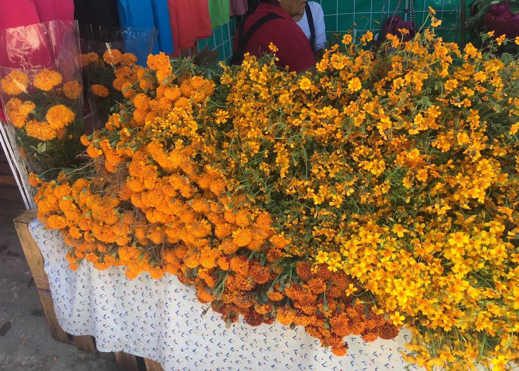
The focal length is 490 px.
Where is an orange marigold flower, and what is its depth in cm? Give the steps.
Pixel: (40, 130)
Edge pixels: (25, 125), (56, 134)
Span in pixels = sqrt((56 - 25)^2 + (134 - 125)^2) = 32 px
True span: about 8.1 cm
Distance from the camera = focal length * true span / span in pixels = 490 * 8.1 / 32 = 124.0 cm
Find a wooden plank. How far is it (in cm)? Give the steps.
Pixel: (31, 249)
Edge pixels: (21, 214), (43, 289)
Span in pixels = sqrt((43 - 21)^2 + (289 - 214)^2) = 78 px
True span: about 23.2 cm
Distance from the camera = focal length * true span / span in pixels = 490 * 23.2 / 78 = 145.7 cm
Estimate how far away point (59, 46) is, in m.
1.313
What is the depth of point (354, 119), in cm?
102.2
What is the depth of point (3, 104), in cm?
127.0
